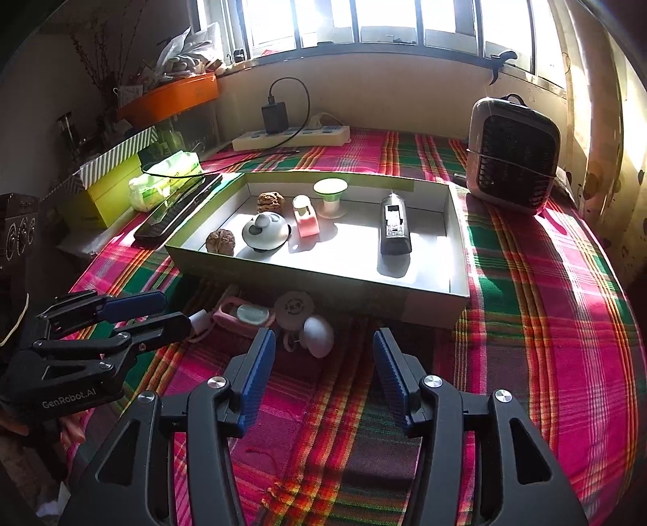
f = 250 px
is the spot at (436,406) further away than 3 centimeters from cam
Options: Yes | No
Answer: Yes
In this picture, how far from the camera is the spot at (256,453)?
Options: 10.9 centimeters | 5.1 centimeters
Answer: 10.9 centimeters
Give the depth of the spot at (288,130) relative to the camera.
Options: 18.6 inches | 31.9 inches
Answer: 18.6 inches
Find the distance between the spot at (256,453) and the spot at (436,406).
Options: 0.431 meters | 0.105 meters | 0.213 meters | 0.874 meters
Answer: 0.105 meters
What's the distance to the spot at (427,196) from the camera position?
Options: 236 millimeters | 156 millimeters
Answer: 236 millimeters
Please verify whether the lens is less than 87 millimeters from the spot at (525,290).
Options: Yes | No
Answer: No
